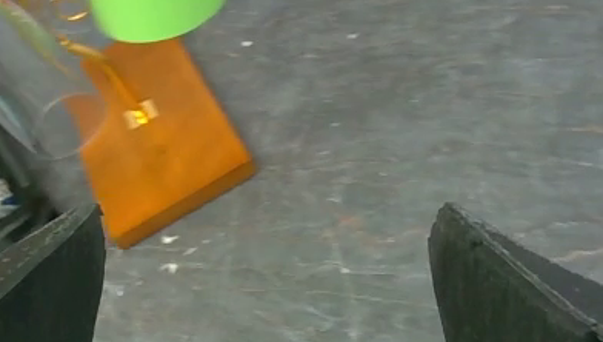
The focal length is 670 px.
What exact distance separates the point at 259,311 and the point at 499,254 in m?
0.35

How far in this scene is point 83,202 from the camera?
0.53m

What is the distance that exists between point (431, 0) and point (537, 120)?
158 millimetres

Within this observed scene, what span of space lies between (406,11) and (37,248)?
0.51 metres

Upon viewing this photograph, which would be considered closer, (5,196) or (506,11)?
(5,196)

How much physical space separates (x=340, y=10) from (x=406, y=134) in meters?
0.16

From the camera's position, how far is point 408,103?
1.694 ft

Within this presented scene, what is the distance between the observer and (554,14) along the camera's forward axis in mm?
532

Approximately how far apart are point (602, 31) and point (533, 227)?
18.0cm

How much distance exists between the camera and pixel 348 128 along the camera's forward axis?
1.700 ft

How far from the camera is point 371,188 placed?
1.577 ft

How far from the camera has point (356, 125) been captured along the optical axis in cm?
51.8

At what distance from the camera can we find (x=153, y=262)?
1.611ft

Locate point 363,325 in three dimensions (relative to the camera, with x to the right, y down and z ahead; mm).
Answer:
(39, 97, 424)

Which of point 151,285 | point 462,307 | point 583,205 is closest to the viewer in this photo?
point 462,307

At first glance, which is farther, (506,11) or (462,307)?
(506,11)

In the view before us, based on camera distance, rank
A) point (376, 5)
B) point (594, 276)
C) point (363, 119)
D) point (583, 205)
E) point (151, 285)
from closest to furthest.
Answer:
1. point (594, 276)
2. point (583, 205)
3. point (151, 285)
4. point (363, 119)
5. point (376, 5)

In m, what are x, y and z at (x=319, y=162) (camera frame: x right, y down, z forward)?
(0.013, -0.007, 0.505)

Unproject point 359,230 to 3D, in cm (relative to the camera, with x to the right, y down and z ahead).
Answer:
(3.9, 4.0, 46.4)

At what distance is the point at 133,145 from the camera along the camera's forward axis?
53.7 cm

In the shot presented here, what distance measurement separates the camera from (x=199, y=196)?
0.50 metres

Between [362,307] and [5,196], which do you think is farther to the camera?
[5,196]

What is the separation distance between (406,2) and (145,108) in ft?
0.81
